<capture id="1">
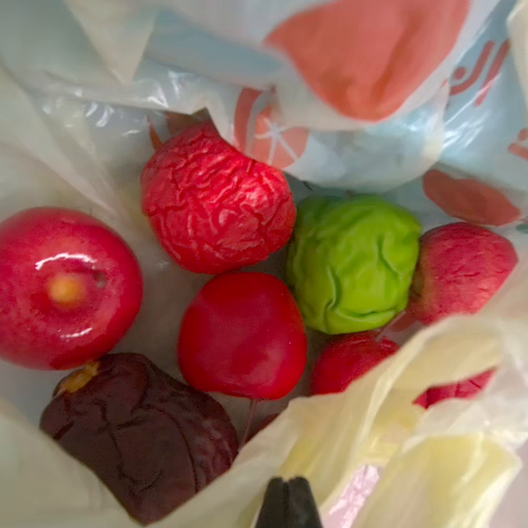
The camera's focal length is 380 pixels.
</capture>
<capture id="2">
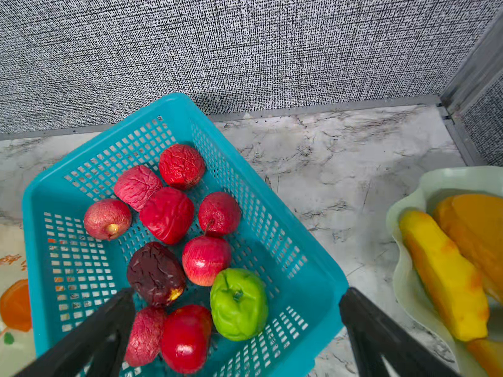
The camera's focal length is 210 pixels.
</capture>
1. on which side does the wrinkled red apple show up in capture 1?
right
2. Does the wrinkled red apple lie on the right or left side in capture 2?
left
